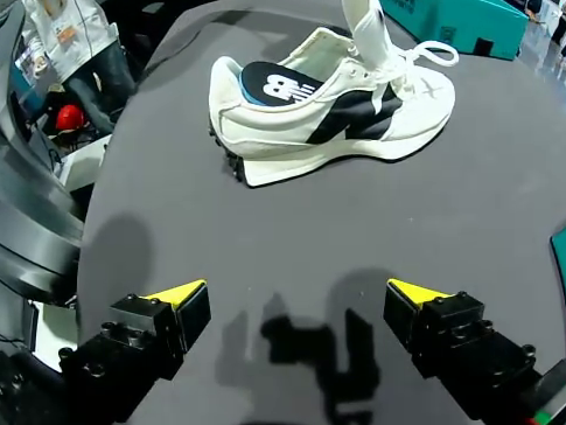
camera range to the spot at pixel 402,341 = 8.7 centimetres
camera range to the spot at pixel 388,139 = 23.1 centimetres
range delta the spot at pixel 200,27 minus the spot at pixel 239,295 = 31.0 centimetres
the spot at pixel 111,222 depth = 27.4 centimetres
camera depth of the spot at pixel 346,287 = 20.4 centimetres
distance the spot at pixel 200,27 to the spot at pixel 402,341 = 77.7 centimetres
